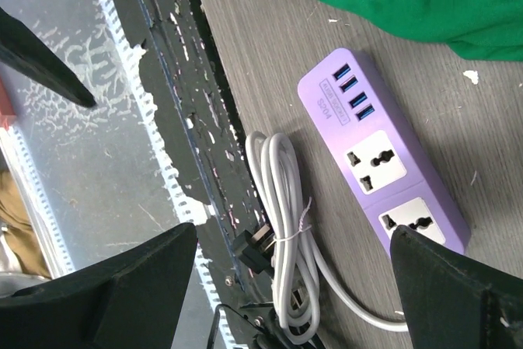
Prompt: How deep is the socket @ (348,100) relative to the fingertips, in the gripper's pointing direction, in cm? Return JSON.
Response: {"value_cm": 10.7}

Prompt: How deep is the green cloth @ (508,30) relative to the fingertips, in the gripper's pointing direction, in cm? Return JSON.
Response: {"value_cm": 9.1}

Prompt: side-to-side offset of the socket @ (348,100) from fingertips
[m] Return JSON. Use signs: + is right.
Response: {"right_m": 0.037}

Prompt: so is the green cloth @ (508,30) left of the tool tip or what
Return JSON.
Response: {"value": false}

